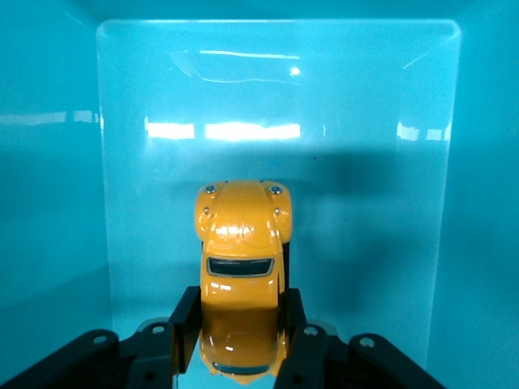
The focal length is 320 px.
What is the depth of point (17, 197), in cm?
14.5
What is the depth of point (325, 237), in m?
0.207
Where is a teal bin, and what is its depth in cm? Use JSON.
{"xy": [65, 211], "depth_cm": 17.4}
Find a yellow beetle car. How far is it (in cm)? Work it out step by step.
Pixel: (242, 267)
Edge pixels: (201, 282), (285, 282)
Apparent size = 285 − 201 = 84 px
Actual size ≈ 3.8 cm
Depth = focal length × actual size / apparent size = 320 × 3.8 / 84 = 14.5 cm
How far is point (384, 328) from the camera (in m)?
0.213
